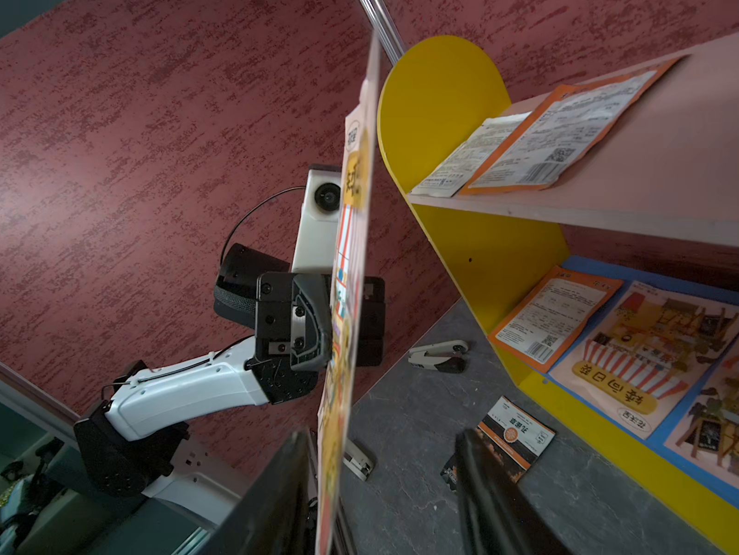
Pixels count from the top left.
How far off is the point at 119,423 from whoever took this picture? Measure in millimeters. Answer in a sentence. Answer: The point at 119,423 lies at roughly 365 millimetres from the camera.
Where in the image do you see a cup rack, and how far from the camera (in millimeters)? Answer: No cup rack in view, so I can't say.
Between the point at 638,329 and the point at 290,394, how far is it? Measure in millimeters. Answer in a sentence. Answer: As the crow flies, the point at 290,394 to the point at 638,329 is 420 millimetres.
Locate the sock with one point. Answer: I'd need a view that shows the sock, and this one doesn't.
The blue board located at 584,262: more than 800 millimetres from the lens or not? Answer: no
